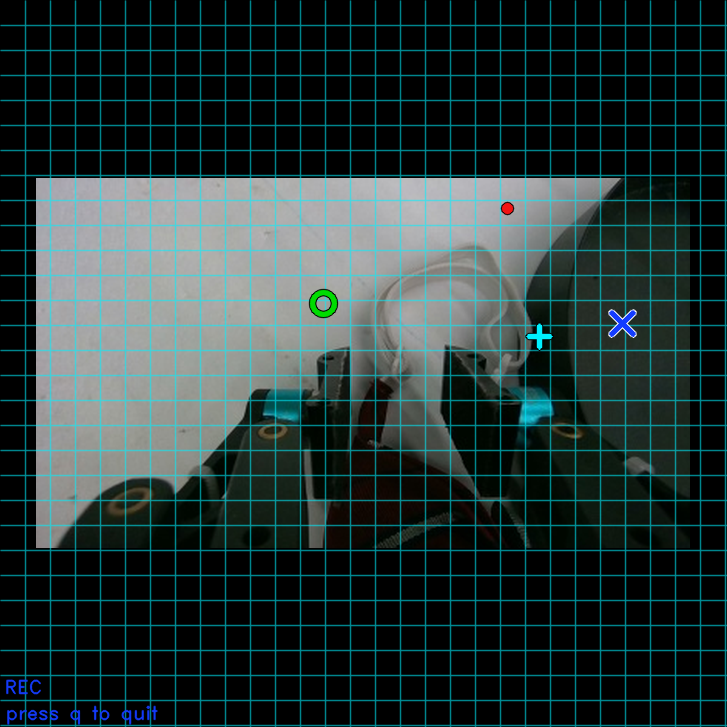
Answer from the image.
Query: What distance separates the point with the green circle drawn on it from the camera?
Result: I'd say 12.2cm.
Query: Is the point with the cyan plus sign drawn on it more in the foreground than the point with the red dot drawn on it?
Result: yes
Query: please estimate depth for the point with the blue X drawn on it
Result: The point with the blue X drawn on it sits about 12.3cm away.
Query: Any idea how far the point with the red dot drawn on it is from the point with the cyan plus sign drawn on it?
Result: My estimate is 5.7cm.
